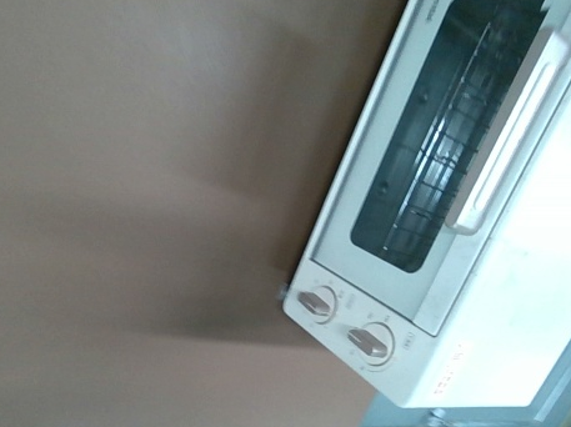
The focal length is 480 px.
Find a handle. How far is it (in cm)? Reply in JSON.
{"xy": [547, 54], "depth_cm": 30.4}
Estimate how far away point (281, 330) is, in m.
0.575
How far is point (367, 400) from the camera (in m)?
0.730
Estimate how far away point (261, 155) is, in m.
0.460
